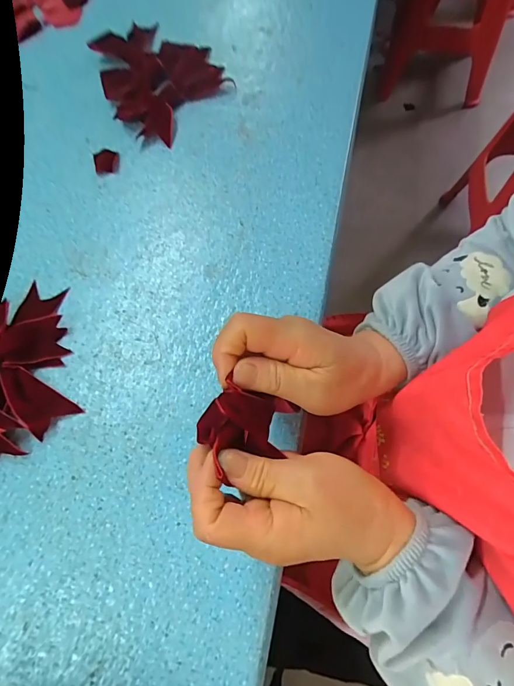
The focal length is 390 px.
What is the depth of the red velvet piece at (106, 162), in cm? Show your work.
Opposite edges: (105, 148), (105, 174)
Actual size ≈ 3.0 cm
Size in the image = 174 − 148 = 26 px
Distance = focal length × actual size ÷ size in the image = 390 × 3.0 ÷ 26 = 45.0 cm
